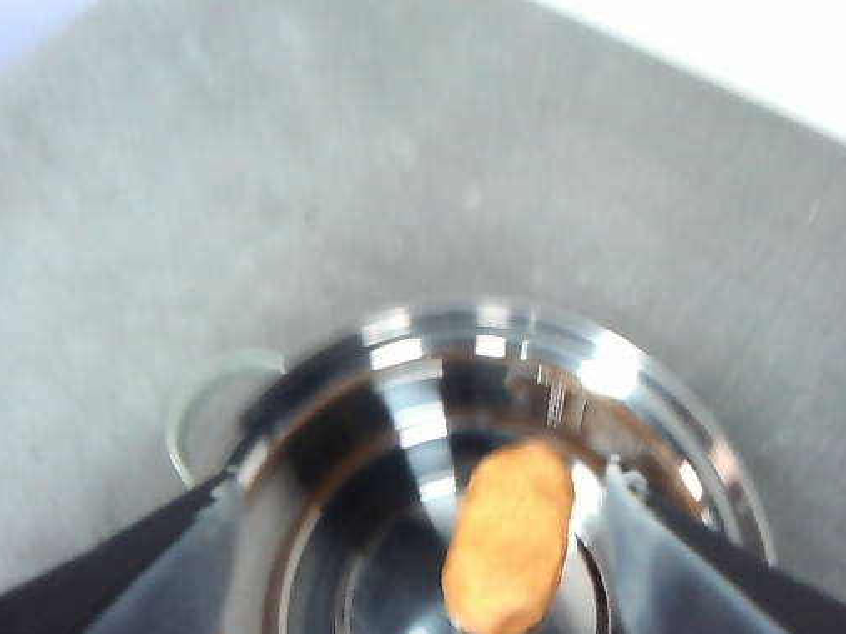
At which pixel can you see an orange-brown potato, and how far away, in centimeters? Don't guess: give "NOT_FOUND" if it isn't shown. x=509, y=541, 32.0 cm
